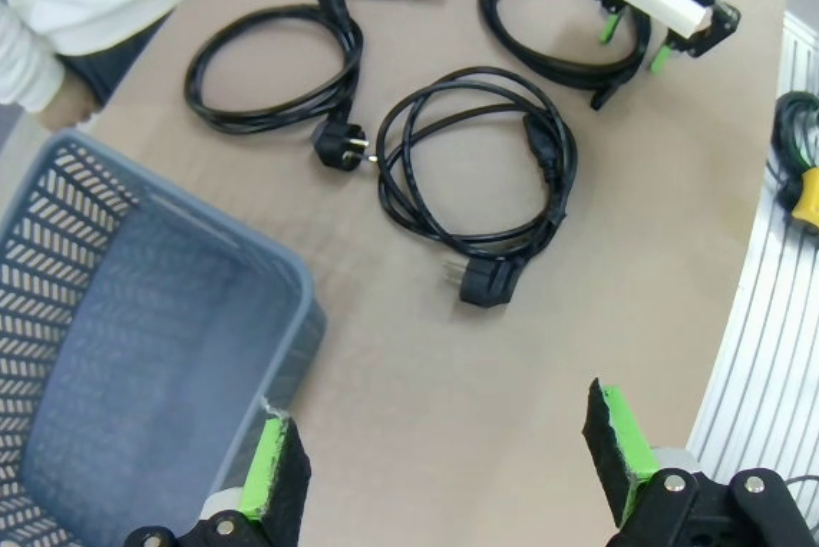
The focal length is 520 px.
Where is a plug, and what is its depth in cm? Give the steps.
Position in the image: (340, 141)
Endpoints: (318, 155), (364, 134)
Size in the image = √((364 − 318)² + (155 − 134)²) = 51 px
Real size ≈ 3.9 cm
Distance = focal length × real size / size in the image = 520 × 3.9 / 51 = 39.8 cm
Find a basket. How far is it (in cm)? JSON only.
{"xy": [158, 326], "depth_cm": 36.5}
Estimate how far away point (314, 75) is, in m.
0.416
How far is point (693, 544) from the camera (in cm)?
9.3
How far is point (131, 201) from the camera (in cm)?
36.2
